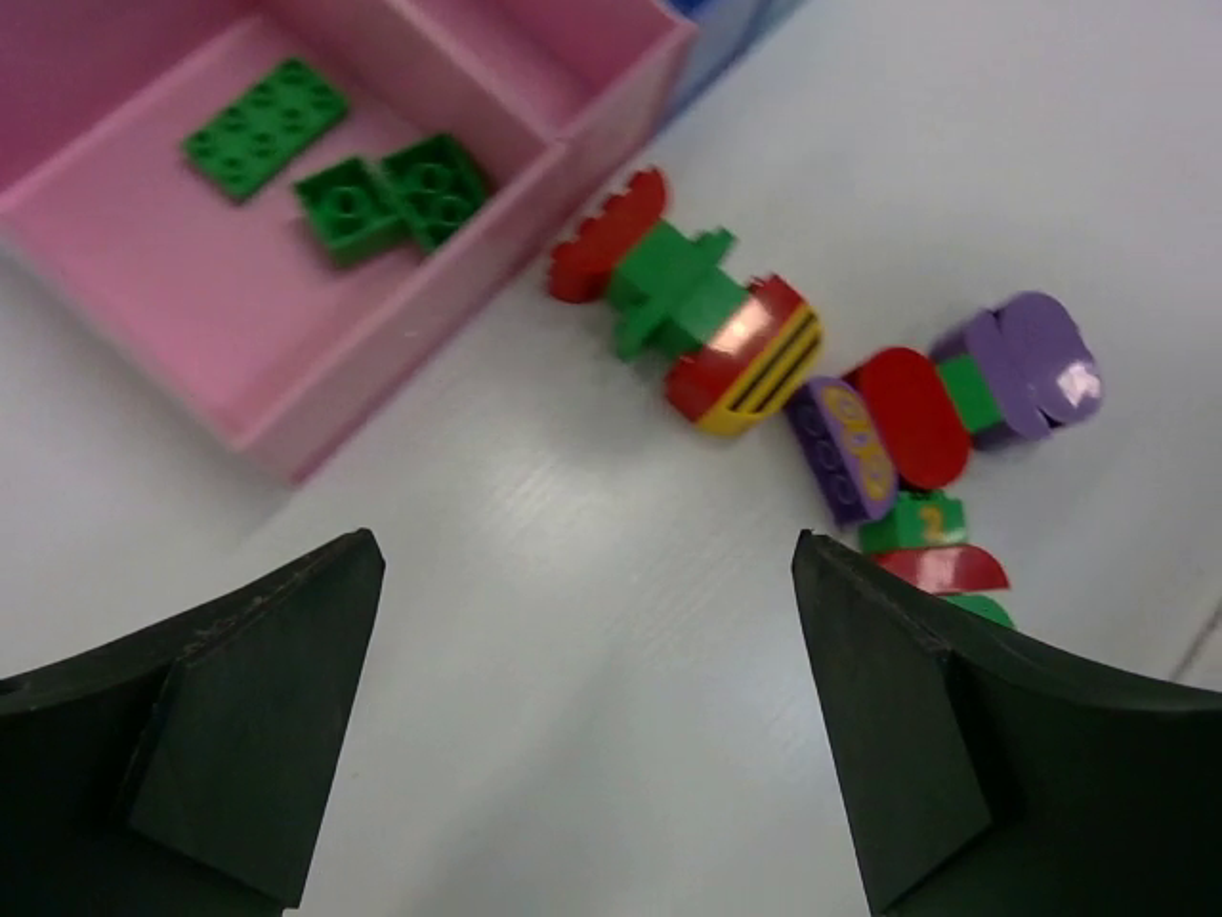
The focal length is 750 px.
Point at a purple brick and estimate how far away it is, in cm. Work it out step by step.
Position in the image: (829, 419)
Edge pixels: (811, 381), (876, 518)
Size in pixels = √((876 − 811)² + (518 − 381)²) = 152 px
Real size ≈ 6.1 cm
Distance from the camera = focal length × real size / size in pixels = 750 × 6.1 / 152 = 30.1 cm
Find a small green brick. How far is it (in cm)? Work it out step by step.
Position in the image: (346, 201)
Edge pixels: (329, 168), (372, 255)
Size in pixels = √((372 − 329)² + (255 − 168)²) = 97 px
Real size ≈ 3.7 cm
Distance from the camera = focal length × real size / size in pixels = 750 × 3.7 / 97 = 28.6 cm
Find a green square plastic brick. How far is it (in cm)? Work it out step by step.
Position in the image: (291, 106)
Edge pixels: (208, 176), (323, 79)
Size in pixels = √((323 − 208)² + (176 − 79)²) = 150 px
Real size ≈ 6.2 cm
Distance from the camera = focal length × real size / size in pixels = 750 × 6.2 / 150 = 31.0 cm
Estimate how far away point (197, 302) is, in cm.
29.4
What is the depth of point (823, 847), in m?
0.299
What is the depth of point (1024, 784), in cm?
6.7
